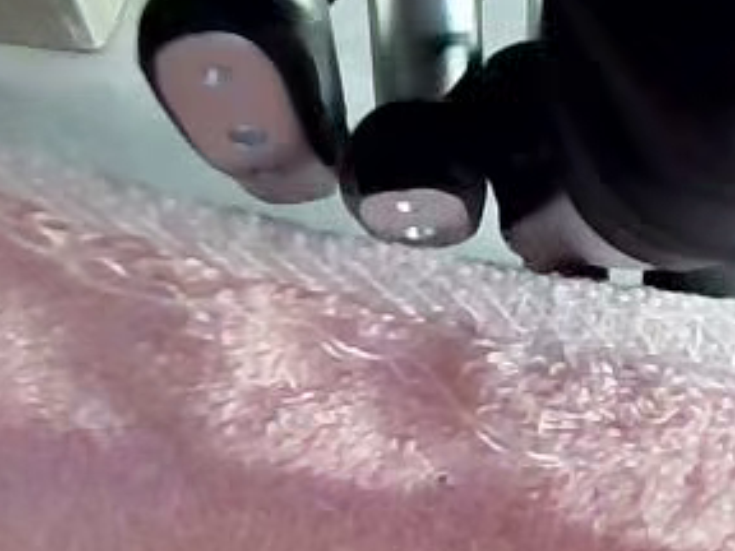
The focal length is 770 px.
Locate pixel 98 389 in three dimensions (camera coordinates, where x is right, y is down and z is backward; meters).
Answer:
(-0.053, 0.023, -0.175)

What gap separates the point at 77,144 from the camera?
203mm

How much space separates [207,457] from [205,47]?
0.09 meters

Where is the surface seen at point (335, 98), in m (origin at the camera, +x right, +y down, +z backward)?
(-0.005, -0.027, -0.121)

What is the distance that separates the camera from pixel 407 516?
0.495 feet

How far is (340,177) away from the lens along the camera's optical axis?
4.96 inches

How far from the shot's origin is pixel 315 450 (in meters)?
0.16

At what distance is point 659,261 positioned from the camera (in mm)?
87

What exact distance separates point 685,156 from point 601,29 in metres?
0.01

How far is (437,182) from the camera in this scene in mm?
111

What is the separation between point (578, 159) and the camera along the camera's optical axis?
80 millimetres

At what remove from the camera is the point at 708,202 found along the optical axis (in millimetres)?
70

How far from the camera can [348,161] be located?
0.12 m

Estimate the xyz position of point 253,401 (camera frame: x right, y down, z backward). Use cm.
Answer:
(-2.2, 2.5, -16.5)

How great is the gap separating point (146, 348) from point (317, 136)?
0.238 feet
